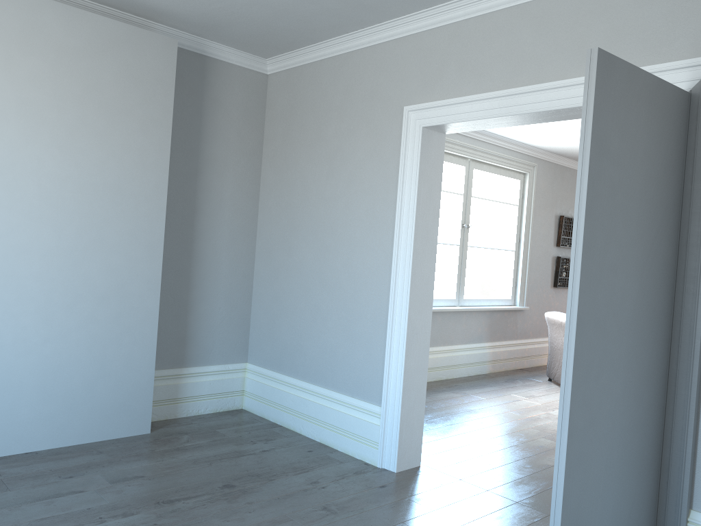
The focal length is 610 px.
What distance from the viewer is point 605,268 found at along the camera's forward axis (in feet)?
7.23

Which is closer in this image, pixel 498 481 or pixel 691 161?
pixel 691 161

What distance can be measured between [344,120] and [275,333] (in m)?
1.67

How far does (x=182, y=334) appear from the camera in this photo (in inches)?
175

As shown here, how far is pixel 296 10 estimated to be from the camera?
3.70 metres

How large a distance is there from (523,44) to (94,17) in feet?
8.18

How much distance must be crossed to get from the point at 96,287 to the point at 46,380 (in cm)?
60

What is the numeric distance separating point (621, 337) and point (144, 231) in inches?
114

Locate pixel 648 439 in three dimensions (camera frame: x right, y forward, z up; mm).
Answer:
(1218, 2480, -736)

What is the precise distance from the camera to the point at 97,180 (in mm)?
3695

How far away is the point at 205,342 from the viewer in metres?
4.58

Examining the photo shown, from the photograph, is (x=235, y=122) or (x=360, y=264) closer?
(x=360, y=264)

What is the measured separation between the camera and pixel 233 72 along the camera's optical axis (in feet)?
15.1

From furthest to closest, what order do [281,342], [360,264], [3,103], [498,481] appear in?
[281,342]
[360,264]
[498,481]
[3,103]

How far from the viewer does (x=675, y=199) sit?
251 cm

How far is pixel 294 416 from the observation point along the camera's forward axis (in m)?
4.32

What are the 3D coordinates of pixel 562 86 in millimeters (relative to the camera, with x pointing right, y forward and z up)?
(1024, 2934, 833)

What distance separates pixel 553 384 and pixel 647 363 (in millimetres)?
4502

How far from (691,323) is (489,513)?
1.42 m

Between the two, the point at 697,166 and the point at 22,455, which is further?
the point at 22,455

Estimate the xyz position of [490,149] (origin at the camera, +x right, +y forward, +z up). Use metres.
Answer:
(1.60, 6.94, 1.25)

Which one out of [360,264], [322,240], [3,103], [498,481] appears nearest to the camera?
[3,103]

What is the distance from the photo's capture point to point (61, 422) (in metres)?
3.64
